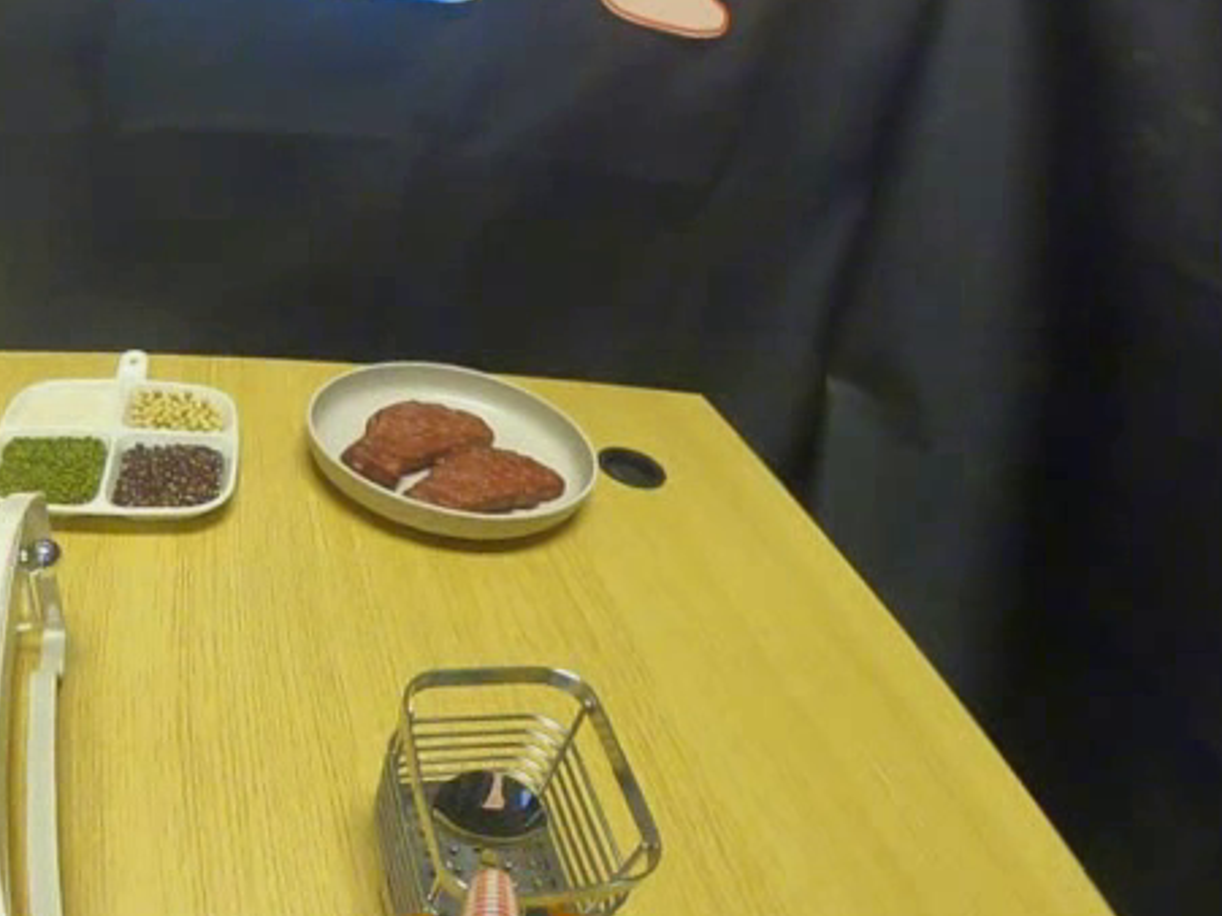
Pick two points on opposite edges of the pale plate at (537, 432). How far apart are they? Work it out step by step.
Physical size ≈ 21.0 cm
Opposite edges: (306, 415), (592, 487)
Apparent size = √((592 − 306)² + (487 − 415)²) = 295 px
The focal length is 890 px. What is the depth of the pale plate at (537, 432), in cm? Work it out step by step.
Distance = focal length × physical size ÷ apparent size = 890 × 21.0 ÷ 295 = 63.4 cm
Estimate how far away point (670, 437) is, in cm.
76.4
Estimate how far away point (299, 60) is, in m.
0.664
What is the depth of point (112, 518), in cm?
49.3
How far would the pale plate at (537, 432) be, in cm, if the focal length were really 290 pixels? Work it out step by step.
Distance = focal length × physical size ÷ apparent size = 290 × 21.0 ÷ 295 = 20.6 cm
